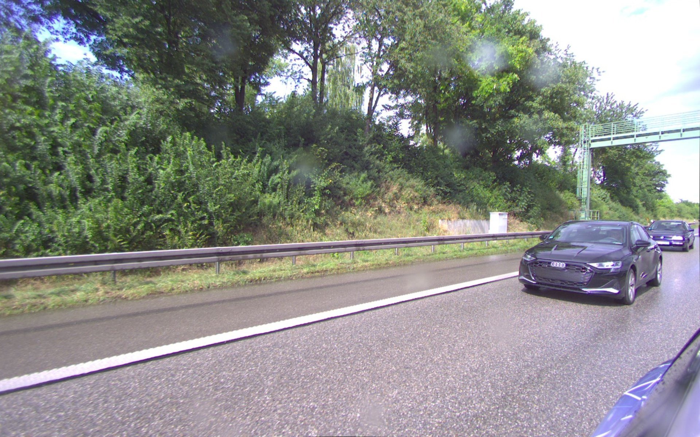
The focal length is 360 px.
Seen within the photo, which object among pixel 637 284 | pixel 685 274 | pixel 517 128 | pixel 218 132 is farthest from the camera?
pixel 517 128

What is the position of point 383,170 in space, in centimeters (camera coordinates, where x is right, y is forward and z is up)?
(214, 2012, 235)

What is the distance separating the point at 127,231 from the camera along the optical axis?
9264 millimetres

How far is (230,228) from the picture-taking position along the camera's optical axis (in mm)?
11001

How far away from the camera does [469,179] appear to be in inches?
950

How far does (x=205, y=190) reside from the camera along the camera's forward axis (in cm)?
1038

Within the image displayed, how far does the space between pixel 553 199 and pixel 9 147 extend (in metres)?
34.6

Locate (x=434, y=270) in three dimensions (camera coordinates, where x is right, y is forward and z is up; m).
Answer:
(2.42, 9.89, -1.47)

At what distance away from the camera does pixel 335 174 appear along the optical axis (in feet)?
52.9

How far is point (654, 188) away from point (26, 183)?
77586mm

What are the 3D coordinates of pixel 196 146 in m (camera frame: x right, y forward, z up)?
(-4.45, 10.82, 1.96)

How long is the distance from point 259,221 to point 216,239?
2150 mm

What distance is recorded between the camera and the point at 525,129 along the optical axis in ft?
76.2

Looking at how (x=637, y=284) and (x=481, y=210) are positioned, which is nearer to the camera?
(x=637, y=284)

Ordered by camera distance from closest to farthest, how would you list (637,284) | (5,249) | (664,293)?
(637,284)
(664,293)
(5,249)

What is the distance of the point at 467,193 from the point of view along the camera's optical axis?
898 inches

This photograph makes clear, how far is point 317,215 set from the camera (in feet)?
46.2

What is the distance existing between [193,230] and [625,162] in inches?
2397

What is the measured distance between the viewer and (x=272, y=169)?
46.5 feet

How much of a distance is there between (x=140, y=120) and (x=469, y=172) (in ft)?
65.8

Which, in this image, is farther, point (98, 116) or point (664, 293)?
point (98, 116)

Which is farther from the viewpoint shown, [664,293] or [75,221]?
[75,221]

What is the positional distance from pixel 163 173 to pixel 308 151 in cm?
814
